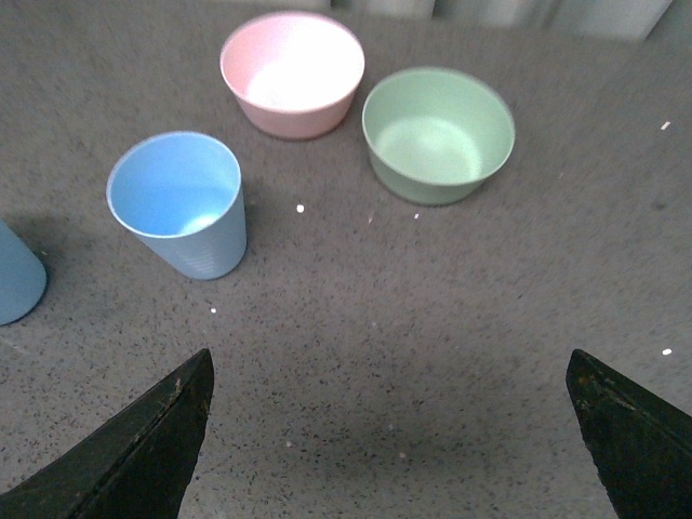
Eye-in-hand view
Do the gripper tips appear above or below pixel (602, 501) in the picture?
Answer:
Above.
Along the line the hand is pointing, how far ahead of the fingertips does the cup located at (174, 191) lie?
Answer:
20.8 cm.
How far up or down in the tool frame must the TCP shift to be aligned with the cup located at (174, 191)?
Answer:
3.6 cm down.
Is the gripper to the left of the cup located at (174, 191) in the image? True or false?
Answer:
False.
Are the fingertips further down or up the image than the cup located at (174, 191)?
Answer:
Down.
